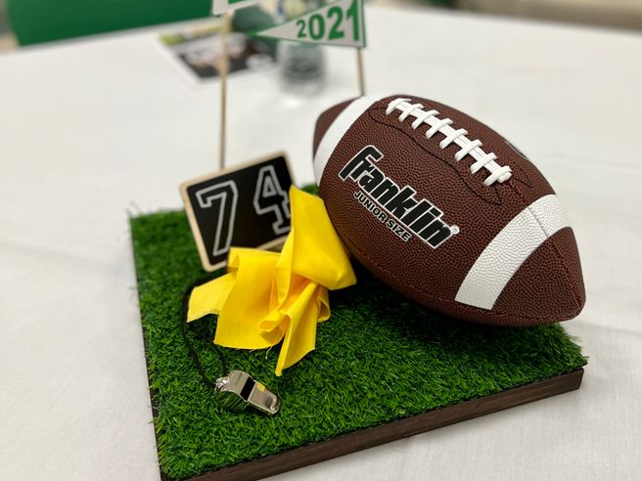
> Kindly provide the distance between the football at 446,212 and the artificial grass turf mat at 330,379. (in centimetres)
About 15.4 cm
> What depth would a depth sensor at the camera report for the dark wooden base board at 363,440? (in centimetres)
About 76.1 cm
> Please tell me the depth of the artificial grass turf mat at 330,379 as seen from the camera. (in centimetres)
About 78.2 cm
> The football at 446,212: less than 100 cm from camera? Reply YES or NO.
YES
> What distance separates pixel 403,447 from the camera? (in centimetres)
About 77.1 cm
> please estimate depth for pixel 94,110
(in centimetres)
About 121.2 cm
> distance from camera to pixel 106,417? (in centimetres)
About 78.9 cm
